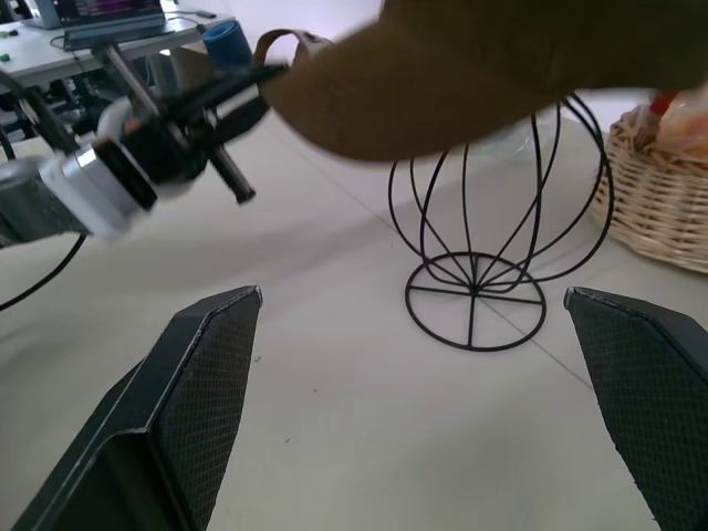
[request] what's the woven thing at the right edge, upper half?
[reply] a wicker basket
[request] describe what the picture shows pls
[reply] A wrist camera view of a pale tabletop with a brown cap held above a black wire stand, another robot arm on the left and a wicker basket on the right.
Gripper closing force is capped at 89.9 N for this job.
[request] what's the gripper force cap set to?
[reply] 89.9 N
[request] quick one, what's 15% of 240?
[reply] 15% of 240 is 36.
[request] Who's closer to the camera, the spot at (470, 299) or the spot at (101, 429)?
[reply] The spot at (101, 429).
[request] Depth of the stand @ (474, 290) from the viewer (m)?
[reply] 0.402 m.
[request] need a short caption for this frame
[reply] Brown cap above a black wire stand
